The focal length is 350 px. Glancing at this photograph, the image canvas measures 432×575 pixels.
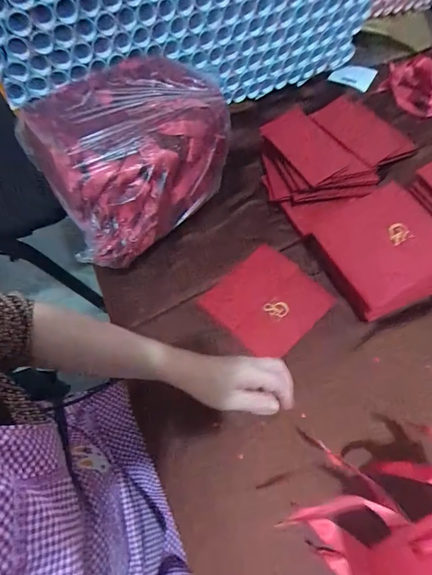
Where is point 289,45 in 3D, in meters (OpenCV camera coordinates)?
(0.129, -0.422, 0.634)

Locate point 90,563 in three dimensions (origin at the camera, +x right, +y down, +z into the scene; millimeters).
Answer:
(-131, 290, 353)

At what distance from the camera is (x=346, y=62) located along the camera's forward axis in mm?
715

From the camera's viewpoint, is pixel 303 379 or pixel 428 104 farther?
pixel 428 104

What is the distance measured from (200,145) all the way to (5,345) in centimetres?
32.9

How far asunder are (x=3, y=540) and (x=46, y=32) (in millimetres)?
586

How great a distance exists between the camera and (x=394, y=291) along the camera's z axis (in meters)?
0.45

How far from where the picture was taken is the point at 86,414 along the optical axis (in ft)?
1.60

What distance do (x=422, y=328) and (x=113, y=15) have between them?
60.3cm

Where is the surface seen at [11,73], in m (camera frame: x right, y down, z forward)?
(-0.284, -0.296, 0.504)

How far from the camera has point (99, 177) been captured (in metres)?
0.43

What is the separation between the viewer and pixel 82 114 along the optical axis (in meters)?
0.47

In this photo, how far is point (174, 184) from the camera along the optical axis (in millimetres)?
472

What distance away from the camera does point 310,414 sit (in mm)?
425

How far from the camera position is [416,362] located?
0.45 metres

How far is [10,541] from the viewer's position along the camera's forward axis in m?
0.24

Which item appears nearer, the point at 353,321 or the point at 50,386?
the point at 353,321

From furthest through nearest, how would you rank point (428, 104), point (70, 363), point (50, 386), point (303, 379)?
point (428, 104)
point (50, 386)
point (303, 379)
point (70, 363)

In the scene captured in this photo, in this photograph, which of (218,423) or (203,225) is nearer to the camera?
(218,423)

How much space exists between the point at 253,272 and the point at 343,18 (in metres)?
0.49

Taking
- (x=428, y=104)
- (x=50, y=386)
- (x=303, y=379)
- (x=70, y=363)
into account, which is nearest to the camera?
(x=70, y=363)

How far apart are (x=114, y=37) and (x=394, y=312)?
554 millimetres

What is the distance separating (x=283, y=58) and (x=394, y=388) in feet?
1.92
